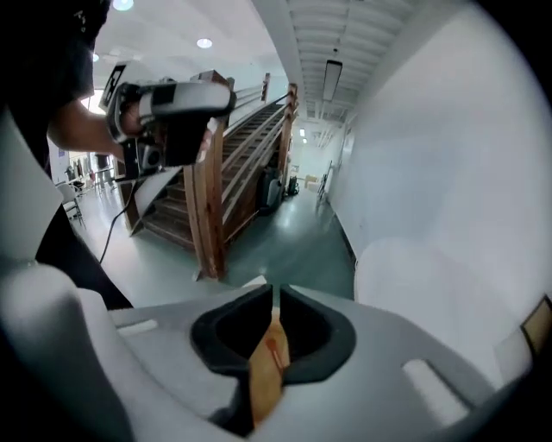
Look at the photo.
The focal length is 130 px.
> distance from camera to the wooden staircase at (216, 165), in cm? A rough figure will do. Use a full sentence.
In camera coordinates, the wooden staircase at (216, 165) has a depth of 68 centimetres.
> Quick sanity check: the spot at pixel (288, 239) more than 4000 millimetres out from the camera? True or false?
false
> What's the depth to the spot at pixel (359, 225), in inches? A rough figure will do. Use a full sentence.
The spot at pixel (359, 225) lies at roughly 60 inches from the camera.
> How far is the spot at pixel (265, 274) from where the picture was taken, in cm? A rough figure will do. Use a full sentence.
The camera sees the spot at pixel (265, 274) at a depth of 126 centimetres.
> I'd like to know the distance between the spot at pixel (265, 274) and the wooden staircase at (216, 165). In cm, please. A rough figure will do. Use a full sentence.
Measured point to point, the spot at pixel (265, 274) and the wooden staircase at (216, 165) are 107 centimetres apart.
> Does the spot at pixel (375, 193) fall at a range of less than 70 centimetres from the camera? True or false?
false
